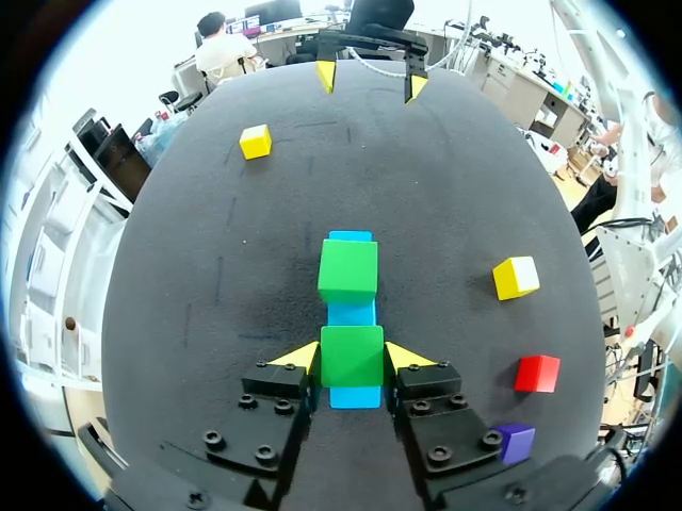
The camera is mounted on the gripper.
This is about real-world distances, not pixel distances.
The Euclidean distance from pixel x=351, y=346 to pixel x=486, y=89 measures 223.1 cm.
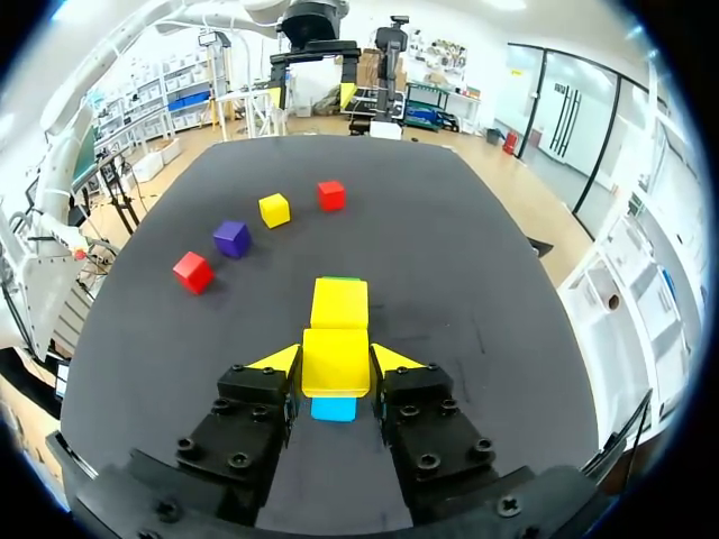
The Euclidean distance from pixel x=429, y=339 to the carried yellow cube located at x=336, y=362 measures 14.0 cm.
